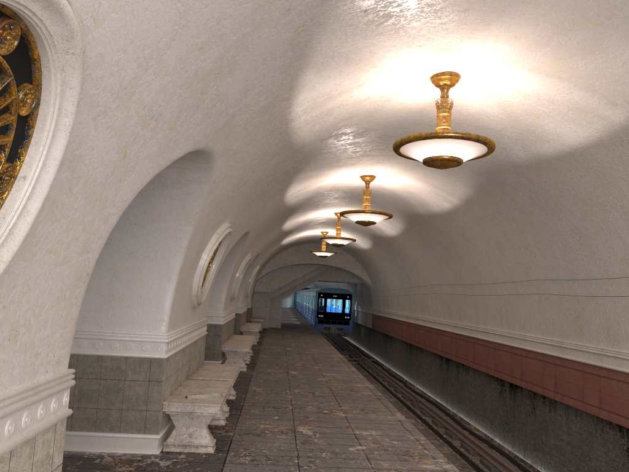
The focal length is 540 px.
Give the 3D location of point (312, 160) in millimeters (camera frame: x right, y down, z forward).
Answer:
(-32, -1133, 8132)

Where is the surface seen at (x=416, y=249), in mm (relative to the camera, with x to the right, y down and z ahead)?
(2787, 360, 14845)

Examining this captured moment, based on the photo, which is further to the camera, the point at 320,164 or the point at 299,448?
the point at 320,164

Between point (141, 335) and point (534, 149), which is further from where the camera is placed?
point (534, 149)

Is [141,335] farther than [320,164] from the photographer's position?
No

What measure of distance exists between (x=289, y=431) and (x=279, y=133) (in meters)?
3.70

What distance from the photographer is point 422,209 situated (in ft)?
38.3

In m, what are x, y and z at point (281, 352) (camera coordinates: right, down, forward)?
(-0.95, 3.37, 15.76)

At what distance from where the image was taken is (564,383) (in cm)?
832

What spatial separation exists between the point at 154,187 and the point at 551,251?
235 inches

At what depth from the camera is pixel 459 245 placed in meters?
11.7

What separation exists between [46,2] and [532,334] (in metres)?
9.38

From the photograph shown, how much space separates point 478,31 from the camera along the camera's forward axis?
459 centimetres

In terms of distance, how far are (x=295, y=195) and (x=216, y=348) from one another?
3.75m

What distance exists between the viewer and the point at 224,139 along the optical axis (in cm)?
457

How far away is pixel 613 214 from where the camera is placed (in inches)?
253

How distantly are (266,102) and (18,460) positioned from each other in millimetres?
3159

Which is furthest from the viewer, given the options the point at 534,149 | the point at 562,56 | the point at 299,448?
the point at 534,149

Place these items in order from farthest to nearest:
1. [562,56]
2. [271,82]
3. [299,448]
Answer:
1. [299,448]
2. [562,56]
3. [271,82]

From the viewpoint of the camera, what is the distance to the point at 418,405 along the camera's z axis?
13.9 m

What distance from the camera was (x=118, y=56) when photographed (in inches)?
90.4

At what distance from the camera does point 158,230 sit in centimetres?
561

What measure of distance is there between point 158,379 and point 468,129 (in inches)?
188
